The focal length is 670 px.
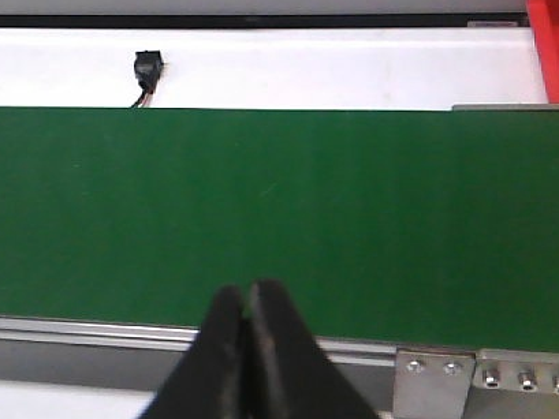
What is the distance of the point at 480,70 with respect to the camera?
51.4 cm

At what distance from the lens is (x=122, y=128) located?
40.1 cm

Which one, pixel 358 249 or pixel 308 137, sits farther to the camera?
pixel 308 137

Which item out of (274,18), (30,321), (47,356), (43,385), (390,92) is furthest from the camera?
(274,18)

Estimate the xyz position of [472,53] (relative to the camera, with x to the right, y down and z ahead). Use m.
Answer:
(0.150, -0.121, 0.526)

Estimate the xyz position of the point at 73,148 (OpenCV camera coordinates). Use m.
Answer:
(-0.123, -0.037, 0.395)

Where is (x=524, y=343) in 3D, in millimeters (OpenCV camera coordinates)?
(103, 56, 300)

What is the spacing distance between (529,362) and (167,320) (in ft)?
0.520

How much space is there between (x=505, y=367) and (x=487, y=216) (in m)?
0.077

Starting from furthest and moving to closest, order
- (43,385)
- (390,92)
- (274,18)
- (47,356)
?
(274,18) > (390,92) > (43,385) > (47,356)

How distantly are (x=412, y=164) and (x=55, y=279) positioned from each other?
195 mm

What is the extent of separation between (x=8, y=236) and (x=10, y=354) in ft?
0.199

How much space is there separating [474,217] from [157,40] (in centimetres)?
34.0

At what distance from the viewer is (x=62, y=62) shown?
0.562 meters

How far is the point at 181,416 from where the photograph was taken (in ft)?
0.249

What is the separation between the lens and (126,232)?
0.353 metres

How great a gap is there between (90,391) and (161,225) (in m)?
0.103

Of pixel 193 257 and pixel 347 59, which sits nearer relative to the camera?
pixel 193 257

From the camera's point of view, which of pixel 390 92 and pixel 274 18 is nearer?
pixel 390 92

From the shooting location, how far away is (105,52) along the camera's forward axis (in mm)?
566

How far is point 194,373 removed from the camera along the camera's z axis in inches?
3.35

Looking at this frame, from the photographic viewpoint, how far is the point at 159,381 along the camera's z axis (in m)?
0.359

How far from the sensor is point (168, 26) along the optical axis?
0.583 metres
